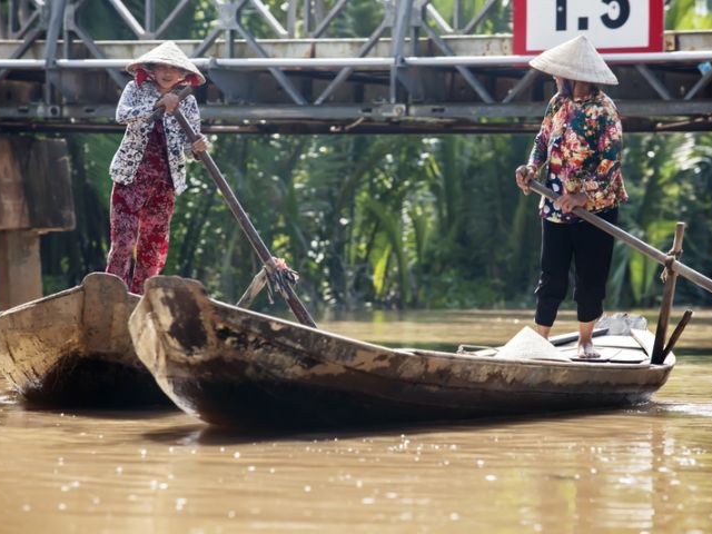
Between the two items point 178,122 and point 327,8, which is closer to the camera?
point 178,122

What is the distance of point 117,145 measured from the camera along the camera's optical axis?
37187 millimetres

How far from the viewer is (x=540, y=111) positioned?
81.6 feet

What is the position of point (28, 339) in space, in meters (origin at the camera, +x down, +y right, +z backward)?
(0.32, -1.44, -13.89)

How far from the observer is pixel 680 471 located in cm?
1087

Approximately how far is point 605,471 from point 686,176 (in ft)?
130

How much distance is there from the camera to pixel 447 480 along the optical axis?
1023cm

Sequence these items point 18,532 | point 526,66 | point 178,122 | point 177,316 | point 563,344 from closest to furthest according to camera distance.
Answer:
point 18,532 → point 177,316 → point 178,122 → point 563,344 → point 526,66

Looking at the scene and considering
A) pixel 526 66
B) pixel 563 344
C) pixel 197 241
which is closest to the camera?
pixel 563 344

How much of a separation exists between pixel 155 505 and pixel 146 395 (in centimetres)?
554

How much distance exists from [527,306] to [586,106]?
31.6 meters

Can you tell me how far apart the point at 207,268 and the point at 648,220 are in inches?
290

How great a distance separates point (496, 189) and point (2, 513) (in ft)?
130

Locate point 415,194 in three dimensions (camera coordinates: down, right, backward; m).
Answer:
(-1.09, 0.89, -47.31)

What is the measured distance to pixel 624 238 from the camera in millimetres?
15313

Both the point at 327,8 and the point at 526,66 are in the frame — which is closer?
the point at 526,66

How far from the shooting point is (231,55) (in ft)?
84.4

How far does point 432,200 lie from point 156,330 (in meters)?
36.1

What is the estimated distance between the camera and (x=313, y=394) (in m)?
12.3

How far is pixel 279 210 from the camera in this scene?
4187cm

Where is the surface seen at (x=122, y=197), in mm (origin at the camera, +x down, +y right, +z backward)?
(-341, -1143, -15492)

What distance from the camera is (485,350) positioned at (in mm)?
16719

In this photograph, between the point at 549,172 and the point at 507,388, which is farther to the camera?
the point at 549,172
